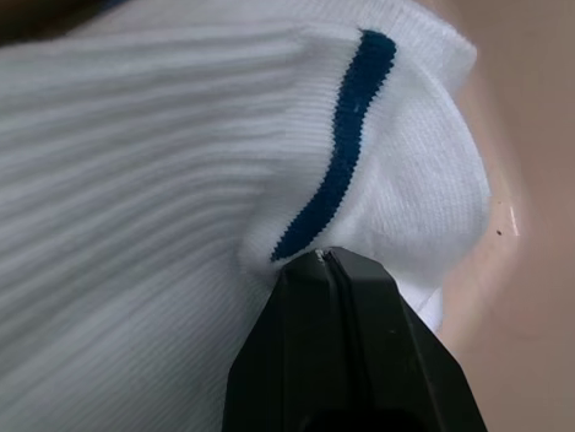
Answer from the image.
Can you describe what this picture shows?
A black gripper is pressed against ribbed white fabric, probably a sock, with a dark blue stripe, lying on a smooth pinkish-beige surface.
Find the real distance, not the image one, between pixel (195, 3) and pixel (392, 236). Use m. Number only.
0.058
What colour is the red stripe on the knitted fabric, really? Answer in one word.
Blue
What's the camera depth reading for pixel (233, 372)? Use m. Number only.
0.065
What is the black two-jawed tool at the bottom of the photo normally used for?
Gripping and picking up objects
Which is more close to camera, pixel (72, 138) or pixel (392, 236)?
pixel (72, 138)
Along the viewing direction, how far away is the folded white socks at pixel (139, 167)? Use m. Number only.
0.066
